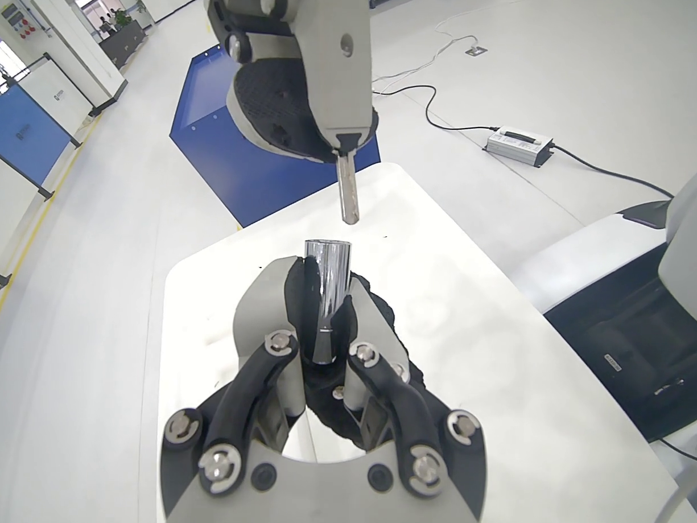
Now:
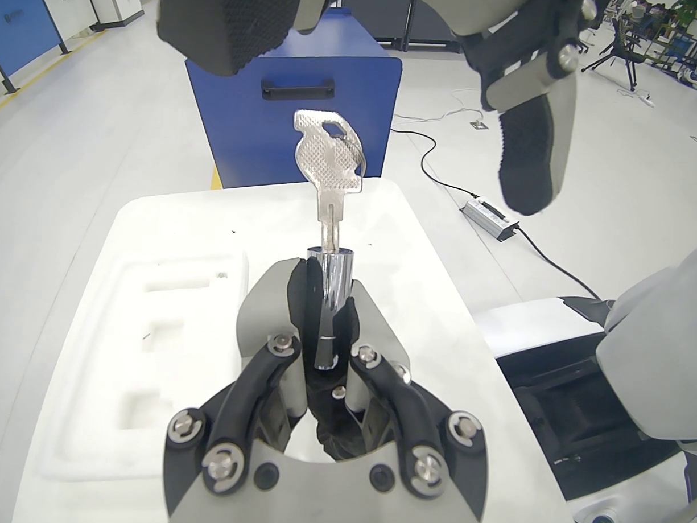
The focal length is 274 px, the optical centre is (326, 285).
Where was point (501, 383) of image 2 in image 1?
[553, 336]
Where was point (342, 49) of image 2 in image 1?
hidden
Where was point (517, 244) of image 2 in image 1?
[560, 164]
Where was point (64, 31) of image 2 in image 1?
[69, 127]
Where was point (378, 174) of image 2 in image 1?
[377, 160]
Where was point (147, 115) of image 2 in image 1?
[163, 175]
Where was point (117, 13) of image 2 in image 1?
[106, 92]
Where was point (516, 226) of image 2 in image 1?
[551, 145]
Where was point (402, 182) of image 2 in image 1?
[410, 145]
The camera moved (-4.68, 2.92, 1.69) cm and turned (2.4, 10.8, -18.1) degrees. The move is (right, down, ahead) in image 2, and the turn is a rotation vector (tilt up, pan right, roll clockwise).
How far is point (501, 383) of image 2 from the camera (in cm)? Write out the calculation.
In image 1: (553, 336)
Lens distortion: too large to triangulate
Depth by eye ≈ 34.9 cm
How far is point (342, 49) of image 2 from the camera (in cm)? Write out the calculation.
In image 1: hidden, so can't triangulate
Depth by eye ≈ 52.1 cm
